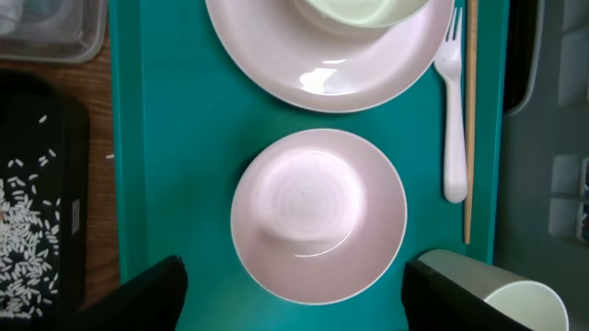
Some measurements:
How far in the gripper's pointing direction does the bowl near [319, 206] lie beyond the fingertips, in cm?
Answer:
13.2 centimetres
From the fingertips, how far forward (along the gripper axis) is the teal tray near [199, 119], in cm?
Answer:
14.9 centimetres
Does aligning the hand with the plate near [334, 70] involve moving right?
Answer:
yes
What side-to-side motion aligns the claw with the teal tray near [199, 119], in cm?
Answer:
7.3 centimetres left
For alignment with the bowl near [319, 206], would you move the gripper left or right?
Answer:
right
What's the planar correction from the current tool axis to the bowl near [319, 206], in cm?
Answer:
2.0 centimetres right, then 6.3 centimetres down
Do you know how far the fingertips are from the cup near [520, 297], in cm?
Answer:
17.7 centimetres
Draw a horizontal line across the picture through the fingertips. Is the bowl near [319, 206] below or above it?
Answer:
above
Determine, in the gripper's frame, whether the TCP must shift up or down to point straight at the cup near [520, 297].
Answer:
down
